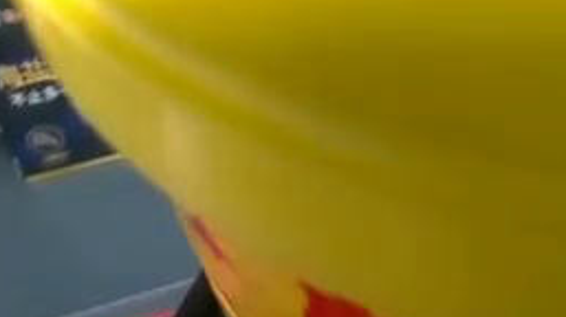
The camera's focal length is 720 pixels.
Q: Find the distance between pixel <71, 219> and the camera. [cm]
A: 35.3
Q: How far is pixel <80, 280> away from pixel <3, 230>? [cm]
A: 5.2
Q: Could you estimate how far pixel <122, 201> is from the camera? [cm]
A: 35.9
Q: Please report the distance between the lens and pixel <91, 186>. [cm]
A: 36.9
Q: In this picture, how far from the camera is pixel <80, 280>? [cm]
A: 32.3
